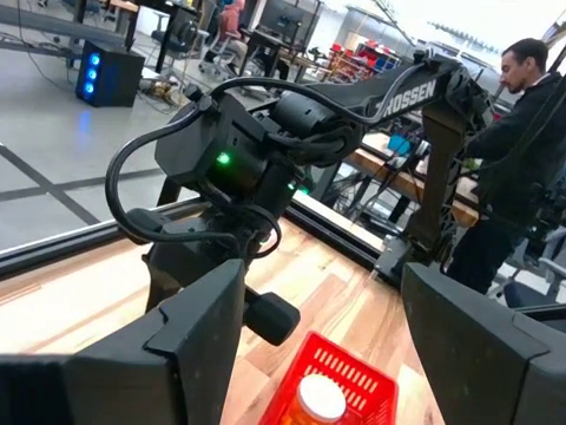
<question>Along the horizontal axis, does the red basket at (370, 390) sit right of the gripper?</question>
<answer>yep</answer>
<question>Is the white cap at (321, 394) close enough for the gripper's fingertips, given they can travel 39 centimetres at most?</question>
<answer>yep</answer>
<question>Which vertical direction in the image leads the gripper toward the red basket at (370, 390)?</question>
<answer>down</answer>
